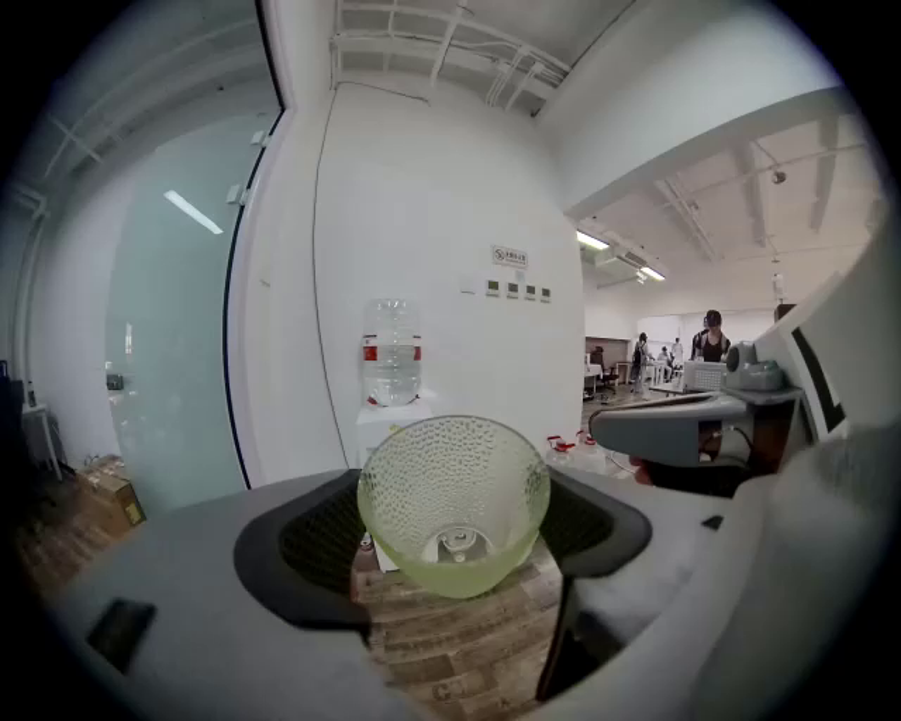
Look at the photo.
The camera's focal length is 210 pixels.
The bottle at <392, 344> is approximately 229 millimetres in width.
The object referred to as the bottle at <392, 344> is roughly 437 millimetres long.
